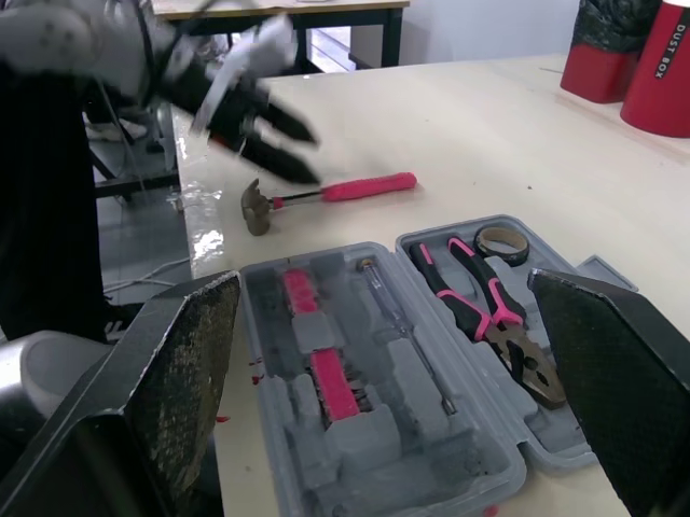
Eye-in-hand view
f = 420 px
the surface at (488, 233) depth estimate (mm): 350
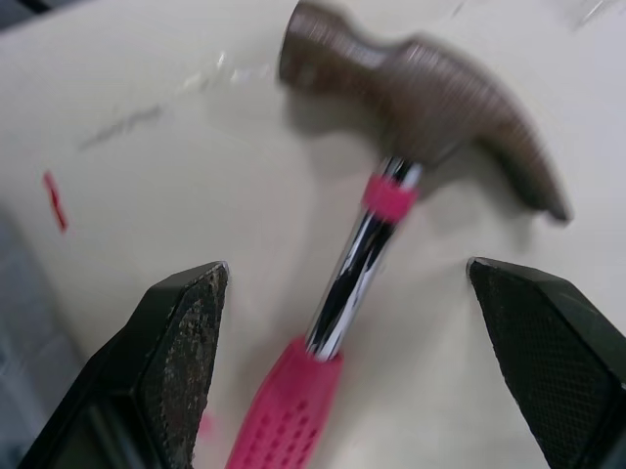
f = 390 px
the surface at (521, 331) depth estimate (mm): 80
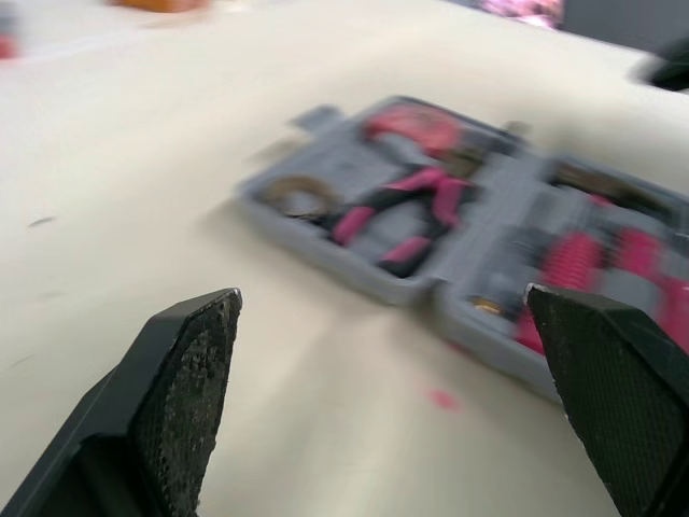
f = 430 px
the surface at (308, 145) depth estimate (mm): 273
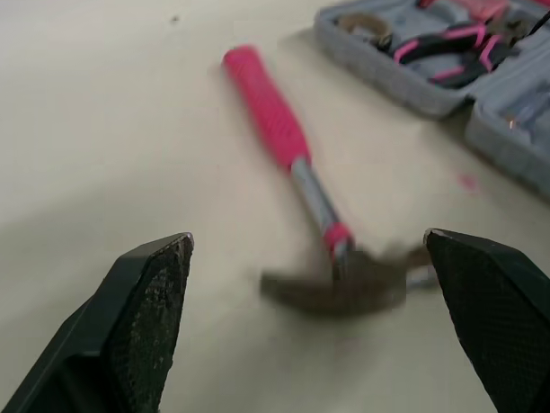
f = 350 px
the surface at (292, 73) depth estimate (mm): 226
